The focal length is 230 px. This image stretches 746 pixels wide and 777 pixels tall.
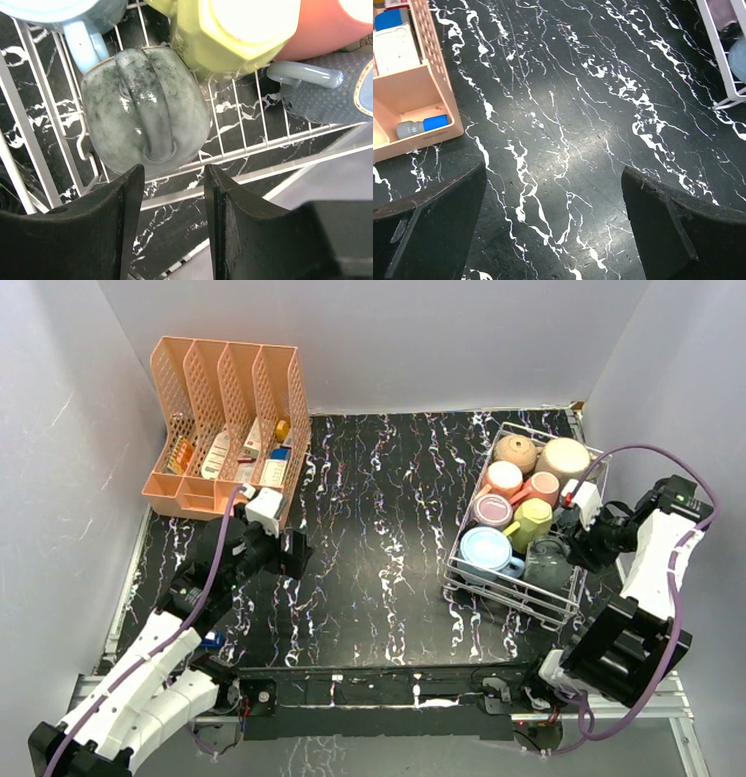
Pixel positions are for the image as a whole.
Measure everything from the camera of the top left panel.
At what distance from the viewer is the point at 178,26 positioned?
0.152 m

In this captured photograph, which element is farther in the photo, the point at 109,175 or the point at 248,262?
the point at 109,175

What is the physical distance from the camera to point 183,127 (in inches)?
6.13

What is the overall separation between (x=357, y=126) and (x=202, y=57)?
29.0 cm

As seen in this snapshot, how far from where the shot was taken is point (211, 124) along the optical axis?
0.968 feet

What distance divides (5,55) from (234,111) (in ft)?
0.890

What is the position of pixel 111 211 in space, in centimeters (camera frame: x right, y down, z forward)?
(-2.7, 2.4, 8.0)

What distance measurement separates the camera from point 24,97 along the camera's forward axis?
10.43 inches

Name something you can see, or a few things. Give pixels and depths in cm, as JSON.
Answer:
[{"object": "dish rack", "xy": [244, 150], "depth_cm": 30.4}]

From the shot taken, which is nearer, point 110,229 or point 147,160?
point 110,229

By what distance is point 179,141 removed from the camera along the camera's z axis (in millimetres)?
158

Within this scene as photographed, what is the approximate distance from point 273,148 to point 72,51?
0.261 meters

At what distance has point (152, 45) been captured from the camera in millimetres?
266

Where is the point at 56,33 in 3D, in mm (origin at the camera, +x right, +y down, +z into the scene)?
(-144, -120, 250)

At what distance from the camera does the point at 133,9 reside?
0.838ft

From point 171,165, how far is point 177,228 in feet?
0.627

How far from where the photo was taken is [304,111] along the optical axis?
0.717 ft

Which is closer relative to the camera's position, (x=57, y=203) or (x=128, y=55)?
(x=128, y=55)
